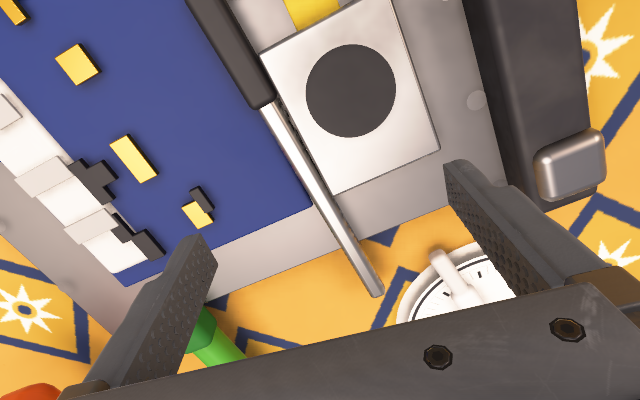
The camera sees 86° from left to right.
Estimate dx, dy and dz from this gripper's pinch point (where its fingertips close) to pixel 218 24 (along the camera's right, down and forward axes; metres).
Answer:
(-0.070, -0.128, 0.078)

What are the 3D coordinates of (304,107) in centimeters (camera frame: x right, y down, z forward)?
(-1.2, -7.1, 26.2)

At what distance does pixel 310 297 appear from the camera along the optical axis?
399mm

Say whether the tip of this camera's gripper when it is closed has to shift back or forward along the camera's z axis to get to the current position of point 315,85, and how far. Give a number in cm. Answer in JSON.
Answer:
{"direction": "forward", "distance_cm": 9.9}

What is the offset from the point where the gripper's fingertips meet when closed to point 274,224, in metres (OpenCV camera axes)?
(-0.045, 0.016, 0.177)

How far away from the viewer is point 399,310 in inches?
16.01

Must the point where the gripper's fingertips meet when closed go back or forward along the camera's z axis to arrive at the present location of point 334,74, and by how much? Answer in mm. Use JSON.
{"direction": "forward", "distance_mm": 96}

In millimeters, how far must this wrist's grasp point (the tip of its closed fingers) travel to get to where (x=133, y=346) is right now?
85

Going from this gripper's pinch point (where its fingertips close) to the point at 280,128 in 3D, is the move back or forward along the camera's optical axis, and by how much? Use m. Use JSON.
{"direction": "forward", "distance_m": 0.117}

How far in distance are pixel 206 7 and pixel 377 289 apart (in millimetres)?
286

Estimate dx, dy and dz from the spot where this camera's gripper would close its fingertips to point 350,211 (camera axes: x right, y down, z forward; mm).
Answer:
(28, 3, 171)

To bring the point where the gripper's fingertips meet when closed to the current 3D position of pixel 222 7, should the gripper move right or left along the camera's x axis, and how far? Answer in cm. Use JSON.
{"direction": "left", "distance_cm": 6.6}

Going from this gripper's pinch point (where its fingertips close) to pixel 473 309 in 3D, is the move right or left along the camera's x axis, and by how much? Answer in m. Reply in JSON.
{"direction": "right", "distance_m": 0.027}

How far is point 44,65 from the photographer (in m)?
0.254

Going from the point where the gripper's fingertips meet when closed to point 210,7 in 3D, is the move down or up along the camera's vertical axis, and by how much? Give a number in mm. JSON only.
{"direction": "up", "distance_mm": 136}

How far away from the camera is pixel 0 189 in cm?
30.9

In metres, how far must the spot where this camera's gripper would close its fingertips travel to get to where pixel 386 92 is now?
0.144

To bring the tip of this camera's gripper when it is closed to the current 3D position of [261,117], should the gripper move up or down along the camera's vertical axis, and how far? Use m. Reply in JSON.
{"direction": "up", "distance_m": 0.074}
